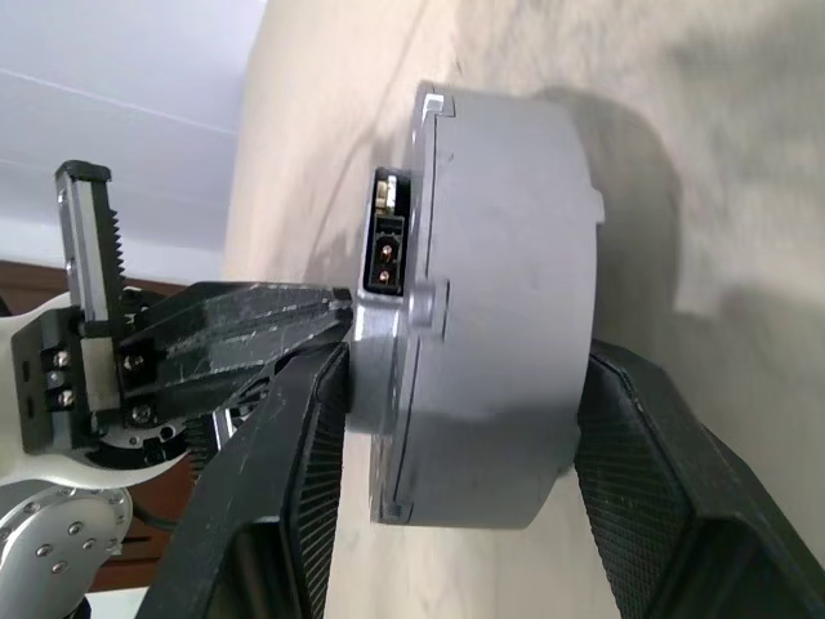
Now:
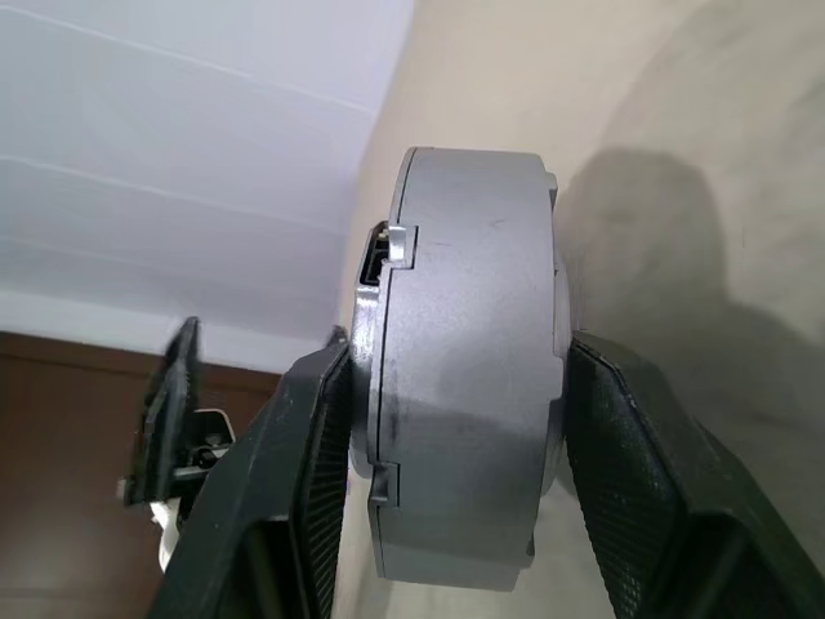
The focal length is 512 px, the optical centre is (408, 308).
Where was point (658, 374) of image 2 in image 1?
on the gripper
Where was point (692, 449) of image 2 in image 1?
on the gripper
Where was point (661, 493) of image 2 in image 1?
on the gripper
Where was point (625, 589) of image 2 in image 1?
on the gripper
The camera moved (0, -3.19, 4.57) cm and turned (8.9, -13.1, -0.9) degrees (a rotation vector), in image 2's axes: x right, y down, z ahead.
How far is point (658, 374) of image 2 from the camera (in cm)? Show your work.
Same point in image 1: it moves with the camera, so can't triangulate
Depth: about 7.5 cm
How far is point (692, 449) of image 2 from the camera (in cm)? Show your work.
Same point in image 1: it moves with the camera, so can't triangulate
Depth: about 6.3 cm
